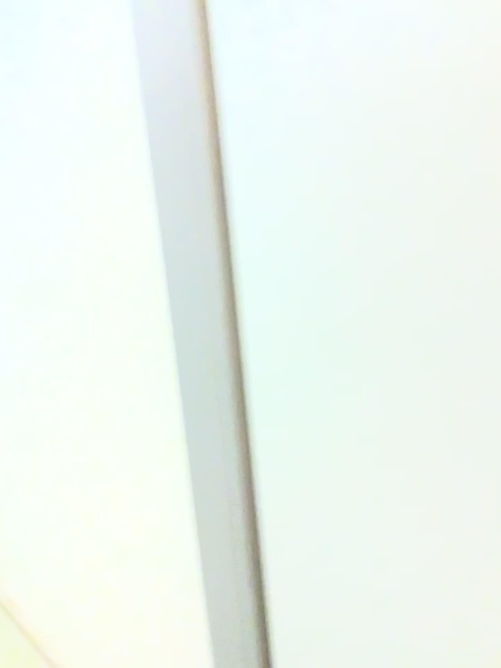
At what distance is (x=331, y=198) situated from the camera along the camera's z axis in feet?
1.38

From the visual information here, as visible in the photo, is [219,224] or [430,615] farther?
[219,224]

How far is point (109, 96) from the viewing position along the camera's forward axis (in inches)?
34.4

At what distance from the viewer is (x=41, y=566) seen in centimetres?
162

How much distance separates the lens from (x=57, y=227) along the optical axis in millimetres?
1086

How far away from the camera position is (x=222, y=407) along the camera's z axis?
0.71 metres

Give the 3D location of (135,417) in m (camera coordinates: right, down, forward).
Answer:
(-0.21, 0.17, 1.04)

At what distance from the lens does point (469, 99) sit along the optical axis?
0.85 ft

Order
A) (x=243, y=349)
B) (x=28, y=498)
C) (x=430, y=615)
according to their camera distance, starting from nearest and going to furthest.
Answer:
(x=430, y=615)
(x=243, y=349)
(x=28, y=498)

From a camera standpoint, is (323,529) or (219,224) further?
(219,224)

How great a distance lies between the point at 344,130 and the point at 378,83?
0.05 m

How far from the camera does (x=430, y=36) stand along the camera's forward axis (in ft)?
0.92

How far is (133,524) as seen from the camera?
1150mm

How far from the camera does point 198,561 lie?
840 mm

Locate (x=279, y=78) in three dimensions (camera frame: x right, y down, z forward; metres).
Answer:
(0.02, -0.20, 0.45)

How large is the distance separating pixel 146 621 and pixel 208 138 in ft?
3.46

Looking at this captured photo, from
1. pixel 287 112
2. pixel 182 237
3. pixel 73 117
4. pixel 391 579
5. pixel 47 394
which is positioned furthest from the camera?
pixel 47 394

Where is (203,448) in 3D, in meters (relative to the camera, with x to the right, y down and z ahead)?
(-0.06, 0.17, 0.77)

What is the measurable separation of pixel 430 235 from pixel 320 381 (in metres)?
0.20

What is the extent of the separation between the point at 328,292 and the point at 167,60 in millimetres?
400

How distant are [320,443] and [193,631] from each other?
81 cm

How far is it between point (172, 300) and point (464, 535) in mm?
533

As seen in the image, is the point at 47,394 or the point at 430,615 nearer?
the point at 430,615
